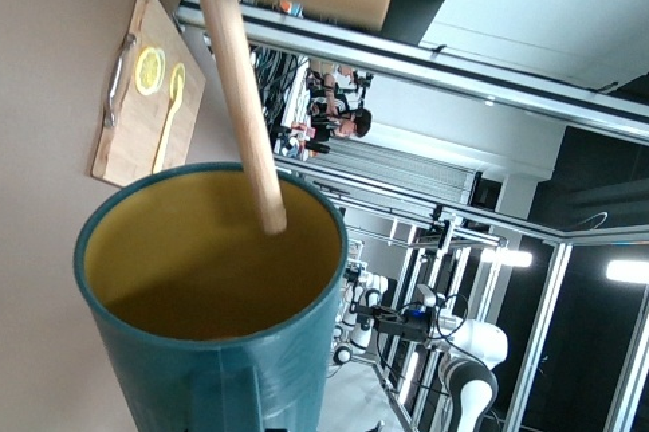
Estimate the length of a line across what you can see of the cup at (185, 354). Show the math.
Real size ≈ 6.8 cm
Opposite edges: (103, 340), (325, 378)
Size in the image = √((325 - 103)² + (378 - 340)²) = 225 px
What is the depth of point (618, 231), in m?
1.534
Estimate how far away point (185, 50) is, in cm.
79.5
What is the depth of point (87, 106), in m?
0.584
